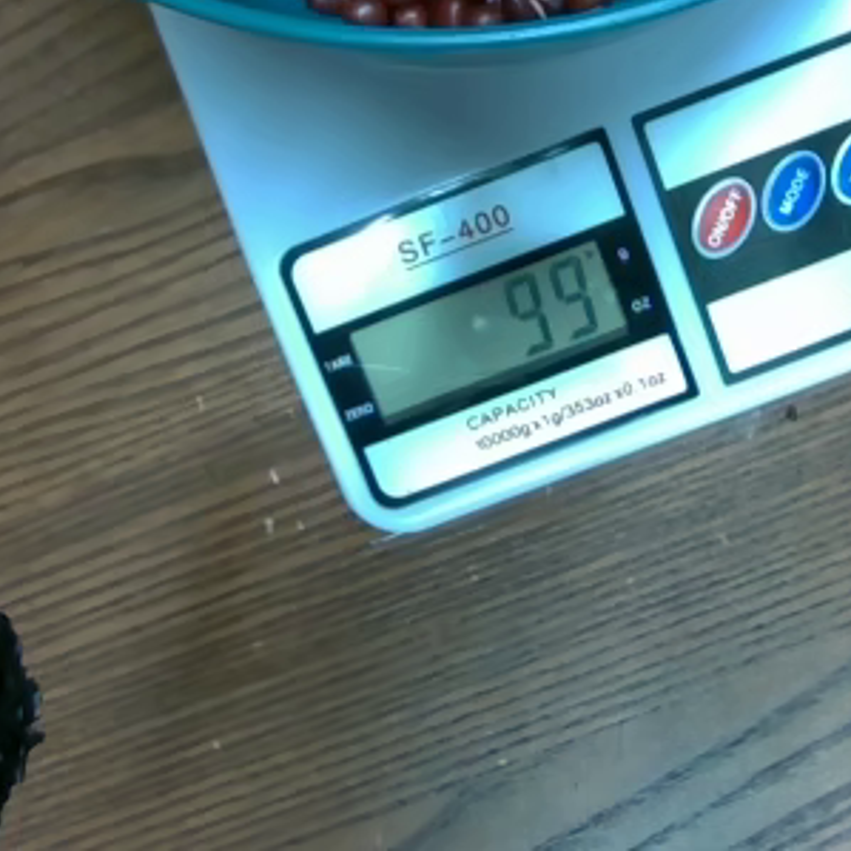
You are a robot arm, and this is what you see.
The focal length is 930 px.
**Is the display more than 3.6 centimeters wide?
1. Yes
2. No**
2. No

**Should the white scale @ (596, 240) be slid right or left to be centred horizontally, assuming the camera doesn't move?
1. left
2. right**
1. left

